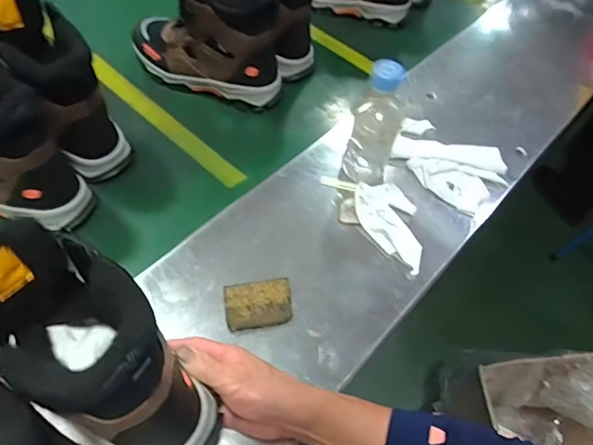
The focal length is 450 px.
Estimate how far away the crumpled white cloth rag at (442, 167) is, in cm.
61.1
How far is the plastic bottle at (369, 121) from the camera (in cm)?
53.0
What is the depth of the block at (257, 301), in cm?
47.9
